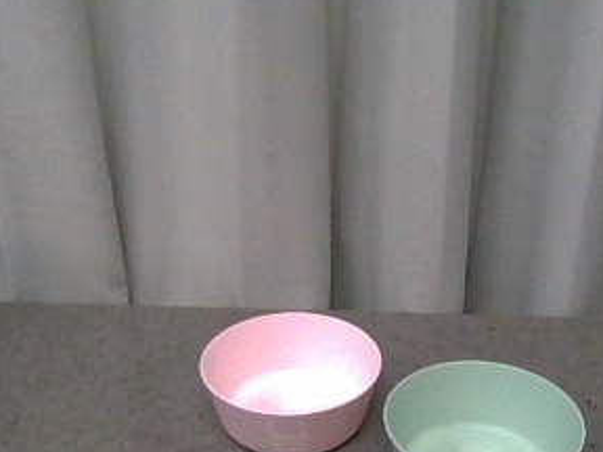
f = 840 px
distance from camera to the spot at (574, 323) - 26.6 inches
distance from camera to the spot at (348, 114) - 25.6 inches
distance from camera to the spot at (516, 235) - 27.4 inches
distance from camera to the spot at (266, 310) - 27.4 inches
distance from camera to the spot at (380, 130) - 25.4 inches
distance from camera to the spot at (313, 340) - 23.6 inches
